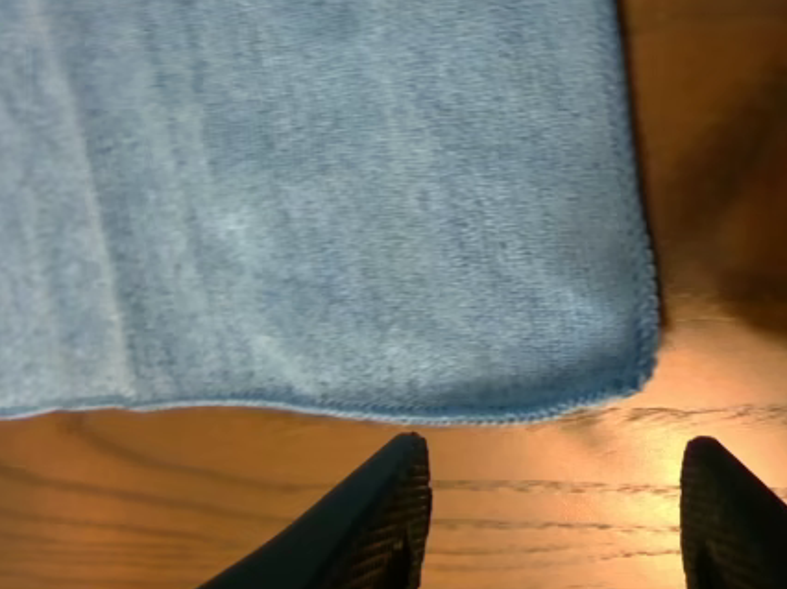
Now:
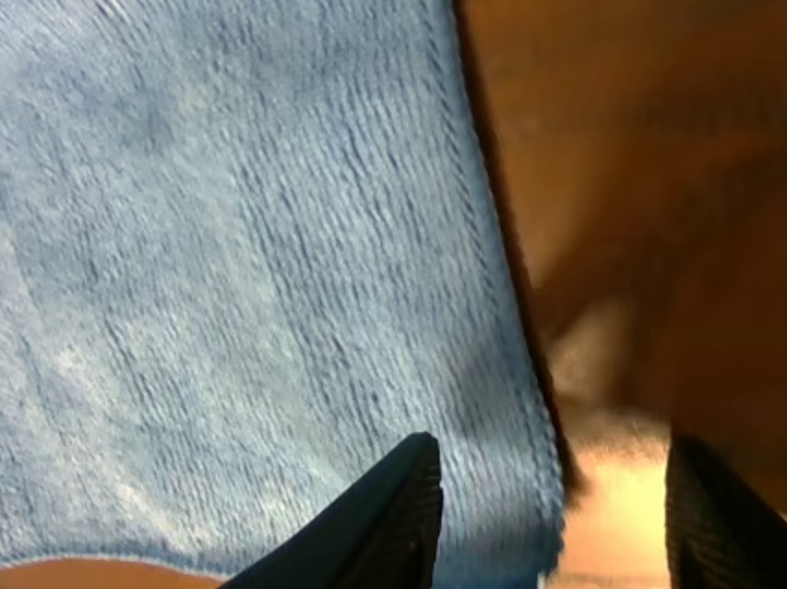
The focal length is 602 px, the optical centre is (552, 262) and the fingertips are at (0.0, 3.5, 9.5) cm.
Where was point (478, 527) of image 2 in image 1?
[580, 357]
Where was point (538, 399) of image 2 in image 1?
[645, 242]
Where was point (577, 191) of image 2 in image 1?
[694, 68]
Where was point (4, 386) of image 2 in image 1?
[165, 251]
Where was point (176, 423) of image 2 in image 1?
[318, 277]
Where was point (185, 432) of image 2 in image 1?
[326, 286]
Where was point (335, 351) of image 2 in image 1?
[475, 204]
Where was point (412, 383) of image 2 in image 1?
[539, 231]
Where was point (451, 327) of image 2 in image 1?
[581, 179]
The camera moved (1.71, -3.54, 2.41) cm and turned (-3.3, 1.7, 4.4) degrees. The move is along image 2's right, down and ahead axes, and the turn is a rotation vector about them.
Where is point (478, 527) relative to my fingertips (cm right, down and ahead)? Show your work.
Same point in image 1: (580, 357)
Lens distortion: small
Corrected for the turn = (580, 357) rotated by (3.3, -1.7, -4.4) degrees = (568, 320)
Parallax in y = 320 - 527 = -207 px
Pixels from centre = 320 - 262 = 58 px
Depth = (focal length * move down - pixels from centre * move ahead) / parallax = (602 * (-3.54) - 58 * 2.41) / (-207) = (-2131.08 - 139.78) / (-207) = -2270.86 / (-207) = 11.0 cm
Right of the camera = (x - centre x) * depth / focal length = (478 - 552) * 11.0 / 602 = -1.4 cm
Down from the camera = (y - centre y) * depth / focal length = (527 - 262) * 11.0 / 602 = 4.8 cm
Offset = (right, down, depth) - fingertips = (-1.4, 4.8, 11.0) - (0.0, 3.5, 9.5) = (-1.4, 1.3, 1.5) cm
If I closed now, would that point be between the fingertips? no
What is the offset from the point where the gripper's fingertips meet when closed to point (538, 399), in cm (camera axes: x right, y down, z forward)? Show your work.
Same point in image 1: (645, 242)
Lens distortion: small
Corrected for the turn = (645, 242) rotated by (3.3, -1.7, -4.4) degrees = (624, 201)
Parallax in y = 201 - 399 = -198 px
Pixels from centre = 201 - 262 = -61 px
Depth = (focal length * move down - pixels from centre * move ahead) / parallax = (602 * (-3.54) - (-61) * 2.41) / (-198) = (-2131.08 - (-147.01)) / (-198) = -1984.07 / (-198) = 10.0 cm
Right of the camera = (x - centre x) * depth / focal length = (538 - 552) * 10.0 / 602 = -0.2 cm
Down from the camera = (y - centre y) * depth / focal length = (399 - 262) * 10.0 / 602 = 2.3 cm
Offset = (right, down, depth) - fingertips = (-0.2, 2.3, 10.0) - (0.0, 3.5, 9.5) = (-0.2, -1.2, 0.5) cm
If I closed now, would that point be between the fingertips? maybe
